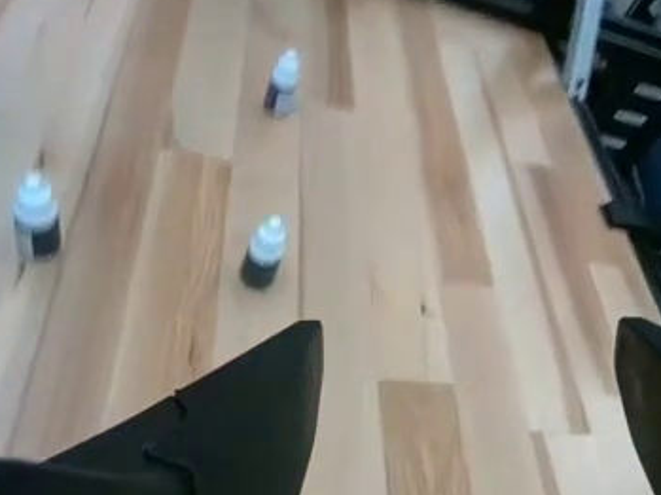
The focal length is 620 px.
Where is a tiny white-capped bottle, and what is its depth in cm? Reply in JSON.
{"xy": [286, 74], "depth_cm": 42.2}
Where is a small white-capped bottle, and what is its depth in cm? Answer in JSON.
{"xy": [38, 217], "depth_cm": 28.7}
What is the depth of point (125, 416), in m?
0.28
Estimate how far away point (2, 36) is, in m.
0.39
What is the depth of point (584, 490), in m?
0.35
